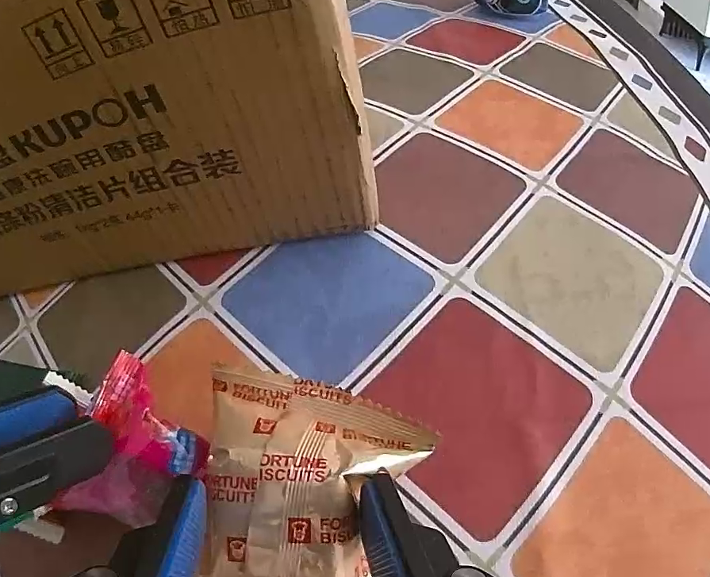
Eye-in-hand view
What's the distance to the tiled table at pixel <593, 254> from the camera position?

19.4cm

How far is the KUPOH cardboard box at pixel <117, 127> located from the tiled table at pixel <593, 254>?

19.4cm

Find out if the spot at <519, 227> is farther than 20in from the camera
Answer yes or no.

no

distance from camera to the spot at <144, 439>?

12.7cm

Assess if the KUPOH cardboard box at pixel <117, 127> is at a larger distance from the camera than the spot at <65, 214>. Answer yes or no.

no

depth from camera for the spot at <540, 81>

27.8cm

